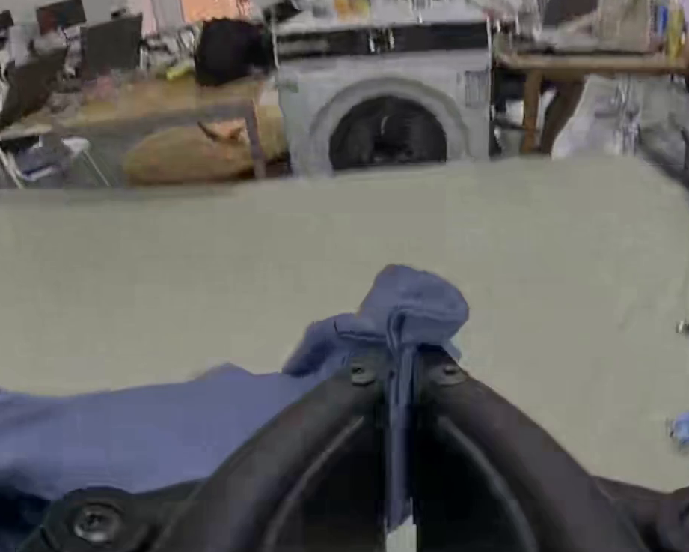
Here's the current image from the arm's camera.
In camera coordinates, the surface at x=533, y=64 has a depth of 0.895 m.
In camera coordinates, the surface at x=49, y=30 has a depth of 3.531 m.
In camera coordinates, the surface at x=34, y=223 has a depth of 0.851 m.
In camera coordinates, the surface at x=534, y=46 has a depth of 0.914 m.
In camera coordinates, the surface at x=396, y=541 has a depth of 0.335 m.
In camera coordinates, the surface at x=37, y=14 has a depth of 3.381 m.
